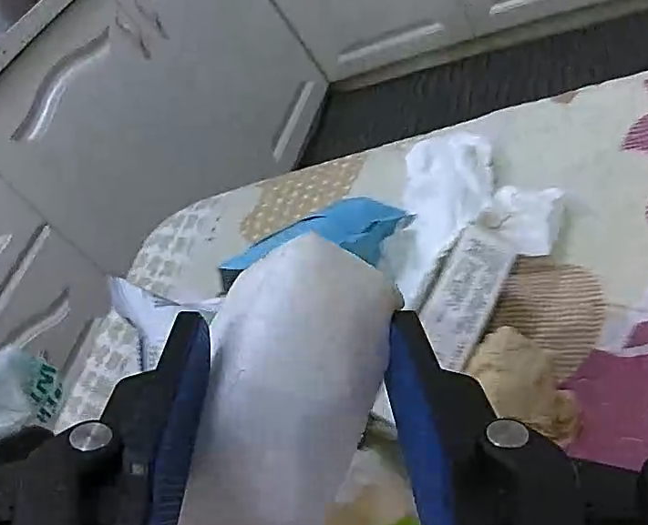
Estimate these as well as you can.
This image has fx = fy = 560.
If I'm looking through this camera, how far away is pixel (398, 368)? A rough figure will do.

11 centimetres.

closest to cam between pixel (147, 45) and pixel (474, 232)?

Pixel (474, 232).

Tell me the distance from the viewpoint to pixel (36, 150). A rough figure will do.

81 centimetres.

